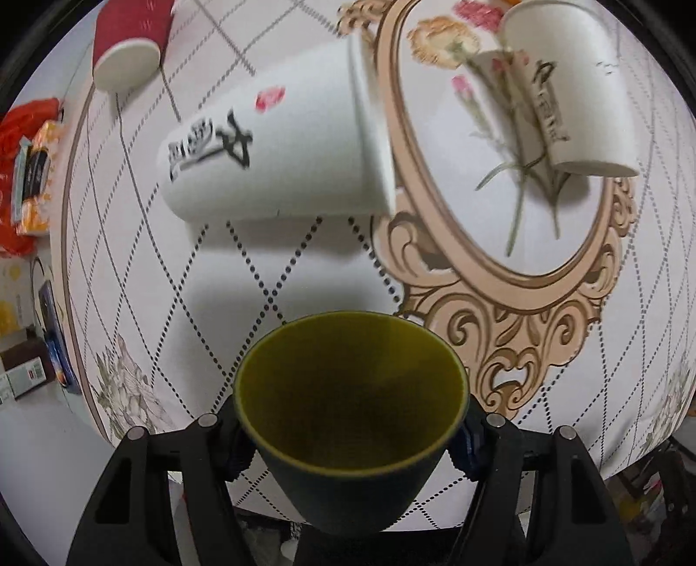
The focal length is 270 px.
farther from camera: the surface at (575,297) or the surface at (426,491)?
The surface at (426,491).

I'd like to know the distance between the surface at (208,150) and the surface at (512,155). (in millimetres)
139 mm.

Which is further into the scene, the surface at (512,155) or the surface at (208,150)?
The surface at (512,155).

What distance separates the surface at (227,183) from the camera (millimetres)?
75 mm.

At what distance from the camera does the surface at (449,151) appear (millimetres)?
112 mm.

